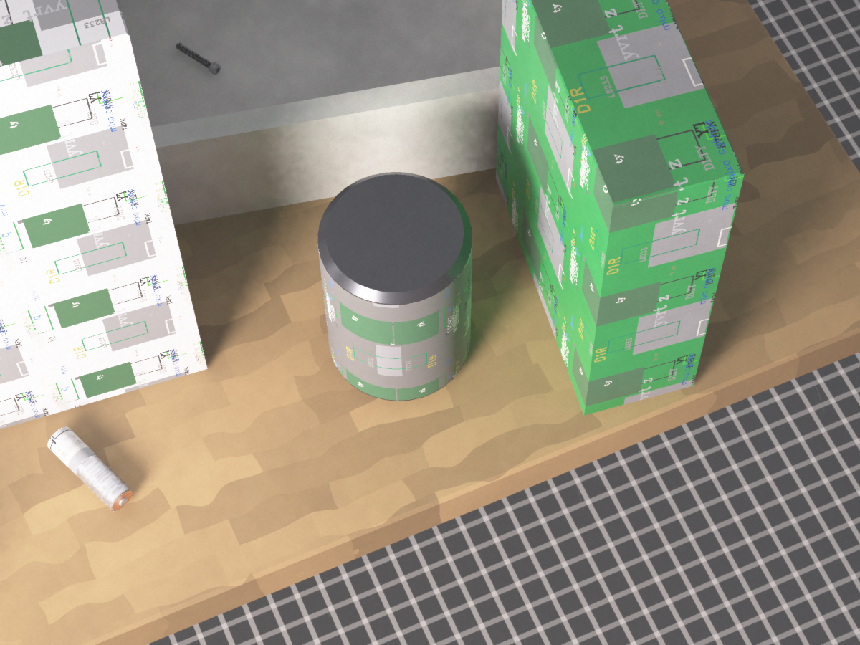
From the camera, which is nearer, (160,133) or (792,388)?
(160,133)

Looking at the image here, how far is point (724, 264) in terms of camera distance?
1.051 meters

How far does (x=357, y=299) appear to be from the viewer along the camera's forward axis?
3.033ft

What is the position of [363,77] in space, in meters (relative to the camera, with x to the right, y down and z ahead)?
(-0.038, -0.138, 1.109)

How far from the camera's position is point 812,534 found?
1994mm

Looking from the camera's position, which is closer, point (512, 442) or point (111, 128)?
point (111, 128)

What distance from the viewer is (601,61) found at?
0.868 metres

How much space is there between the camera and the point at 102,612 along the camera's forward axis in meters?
0.959

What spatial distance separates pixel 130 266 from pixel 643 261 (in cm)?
23.8

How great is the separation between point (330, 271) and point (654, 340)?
0.163 meters

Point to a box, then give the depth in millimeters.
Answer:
(615,188), 836 millimeters

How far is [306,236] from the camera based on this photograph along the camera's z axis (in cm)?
106.2

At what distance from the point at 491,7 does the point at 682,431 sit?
39.09 inches

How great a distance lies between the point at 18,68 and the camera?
768 millimetres

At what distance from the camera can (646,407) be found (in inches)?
39.78

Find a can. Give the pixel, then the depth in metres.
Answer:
[397,284], 0.920 metres

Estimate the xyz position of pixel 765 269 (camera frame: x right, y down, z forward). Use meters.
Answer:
(0.179, -0.029, 1.050)

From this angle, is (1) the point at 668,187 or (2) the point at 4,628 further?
(2) the point at 4,628

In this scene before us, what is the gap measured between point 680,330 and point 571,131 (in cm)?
13.6
